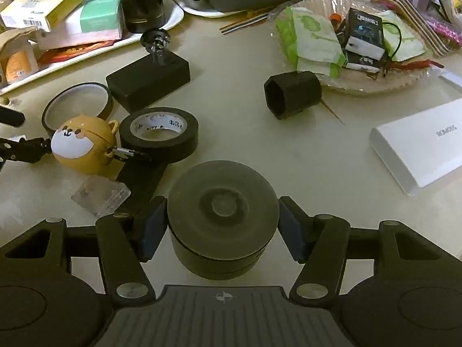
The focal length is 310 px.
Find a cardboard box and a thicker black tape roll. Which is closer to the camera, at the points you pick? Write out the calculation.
Cardboard box: pixel (46, 3), depth ≈ 35.6 cm
Thicker black tape roll: pixel (160, 132), depth ≈ 28.4 cm
Comparison: 28.4 < 35.6
Closer to the camera: thicker black tape roll
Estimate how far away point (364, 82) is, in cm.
33.5
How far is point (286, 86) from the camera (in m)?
0.287
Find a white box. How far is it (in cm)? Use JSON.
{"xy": [421, 147], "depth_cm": 25.0}
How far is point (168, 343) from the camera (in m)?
0.042
